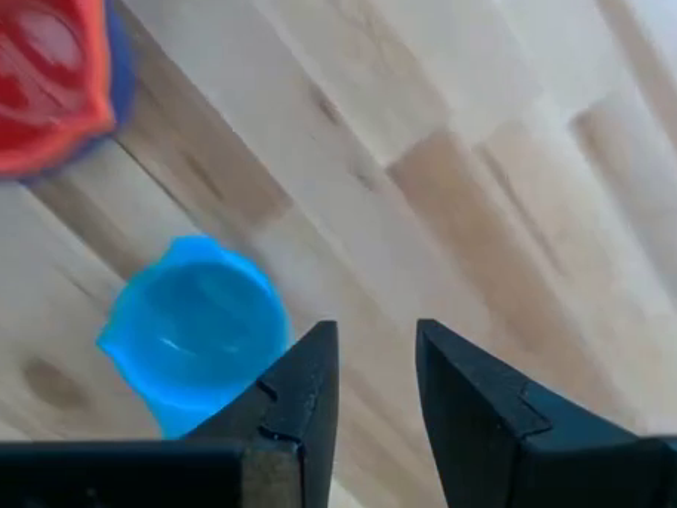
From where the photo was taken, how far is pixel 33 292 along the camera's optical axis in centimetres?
22.7

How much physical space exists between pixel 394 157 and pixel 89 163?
143 mm

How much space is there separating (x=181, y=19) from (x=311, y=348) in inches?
7.20

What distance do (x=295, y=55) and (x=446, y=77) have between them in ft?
0.243

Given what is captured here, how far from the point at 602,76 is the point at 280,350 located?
8.39 inches

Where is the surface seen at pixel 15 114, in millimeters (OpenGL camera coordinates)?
(-128, 55, -189)

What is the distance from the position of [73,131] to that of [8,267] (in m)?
0.102

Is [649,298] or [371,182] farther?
[649,298]

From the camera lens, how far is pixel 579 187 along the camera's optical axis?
26.1 centimetres

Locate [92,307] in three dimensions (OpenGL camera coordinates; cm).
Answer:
(-12.0, -2.6, -23.3)

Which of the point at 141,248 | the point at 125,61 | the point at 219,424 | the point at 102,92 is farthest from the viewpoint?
the point at 141,248

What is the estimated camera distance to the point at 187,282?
0.232m

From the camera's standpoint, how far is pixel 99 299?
0.764 feet

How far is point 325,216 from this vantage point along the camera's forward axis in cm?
24.2

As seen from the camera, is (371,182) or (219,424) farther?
(371,182)

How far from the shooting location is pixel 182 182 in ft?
0.743

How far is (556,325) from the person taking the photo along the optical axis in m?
0.281

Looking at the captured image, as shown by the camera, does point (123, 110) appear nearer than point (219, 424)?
No

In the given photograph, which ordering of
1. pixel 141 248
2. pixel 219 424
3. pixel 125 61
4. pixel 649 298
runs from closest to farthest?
pixel 219 424 → pixel 125 61 → pixel 141 248 → pixel 649 298

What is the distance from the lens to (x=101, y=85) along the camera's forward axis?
0.522 feet

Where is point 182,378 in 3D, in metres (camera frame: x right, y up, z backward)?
(-0.072, -0.057, -0.221)

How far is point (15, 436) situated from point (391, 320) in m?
0.204

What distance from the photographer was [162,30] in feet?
0.686
